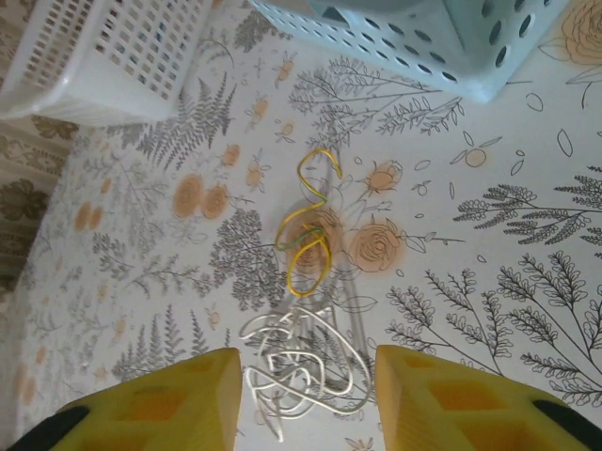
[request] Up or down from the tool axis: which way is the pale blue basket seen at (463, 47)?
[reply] Move up.
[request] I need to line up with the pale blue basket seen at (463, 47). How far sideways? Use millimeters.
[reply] From here, 60 mm to the right.
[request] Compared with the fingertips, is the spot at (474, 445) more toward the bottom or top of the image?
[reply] The spot at (474, 445) is closer to the bottom edge than the fingertips.
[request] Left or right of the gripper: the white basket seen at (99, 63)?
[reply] Left, I think.
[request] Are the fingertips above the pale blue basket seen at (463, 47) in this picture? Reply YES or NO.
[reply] NO.
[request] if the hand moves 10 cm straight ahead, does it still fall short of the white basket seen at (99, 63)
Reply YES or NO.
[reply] YES
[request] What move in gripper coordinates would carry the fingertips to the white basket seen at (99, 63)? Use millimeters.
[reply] The gripper should go 159 mm to the left, 66 mm up and 242 mm forward.
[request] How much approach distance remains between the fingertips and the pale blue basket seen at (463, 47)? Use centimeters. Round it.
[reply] About 8 cm along the axis.
